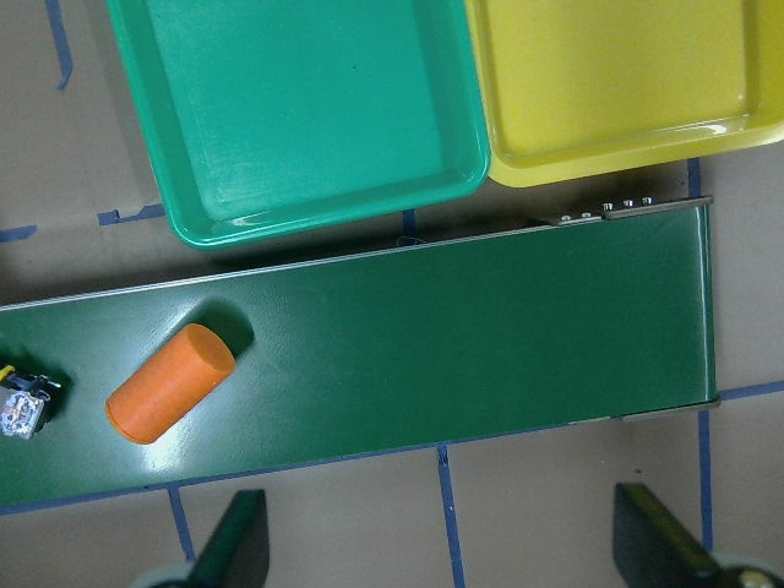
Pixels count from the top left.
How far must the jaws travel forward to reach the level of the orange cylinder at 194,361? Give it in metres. About 0.222 m, forward only.
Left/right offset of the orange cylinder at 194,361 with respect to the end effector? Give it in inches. Just about 5.8 in left.
